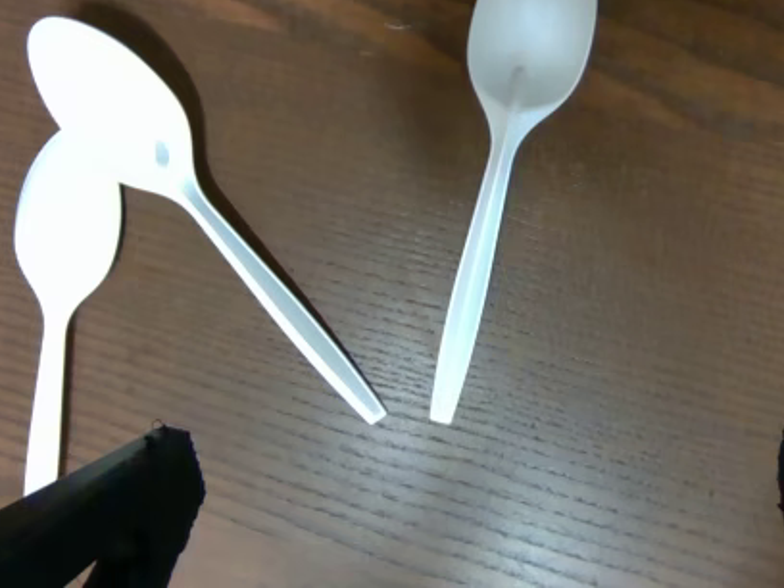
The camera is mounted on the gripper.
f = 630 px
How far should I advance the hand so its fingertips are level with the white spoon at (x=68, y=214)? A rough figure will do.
around 13 centimetres
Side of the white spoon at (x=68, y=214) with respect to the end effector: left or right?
left
